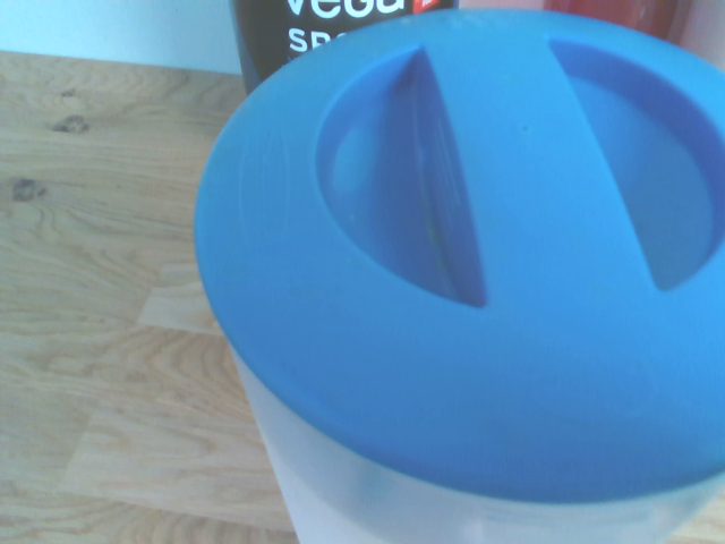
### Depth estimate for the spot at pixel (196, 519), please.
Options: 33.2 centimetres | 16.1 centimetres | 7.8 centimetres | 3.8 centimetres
33.2 centimetres

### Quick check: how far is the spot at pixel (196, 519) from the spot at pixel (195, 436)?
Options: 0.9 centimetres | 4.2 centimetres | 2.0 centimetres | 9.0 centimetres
4.2 centimetres

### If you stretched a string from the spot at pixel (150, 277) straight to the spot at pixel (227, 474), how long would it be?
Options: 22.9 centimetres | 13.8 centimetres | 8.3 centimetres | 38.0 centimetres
13.8 centimetres

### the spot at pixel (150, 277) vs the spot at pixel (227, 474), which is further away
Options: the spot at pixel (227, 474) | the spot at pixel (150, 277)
the spot at pixel (150, 277)

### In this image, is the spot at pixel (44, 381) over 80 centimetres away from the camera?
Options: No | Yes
No

